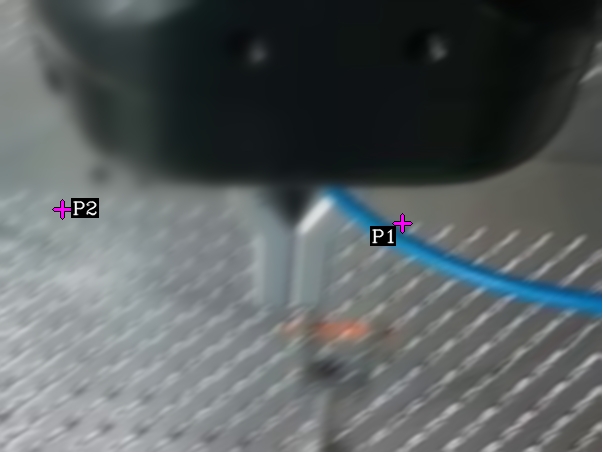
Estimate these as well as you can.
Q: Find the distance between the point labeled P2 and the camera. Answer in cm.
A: 53.0 centimetres
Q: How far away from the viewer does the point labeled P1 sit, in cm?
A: 53.5 centimetres
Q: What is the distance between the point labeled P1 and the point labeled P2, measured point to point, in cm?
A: 22.4 centimetres
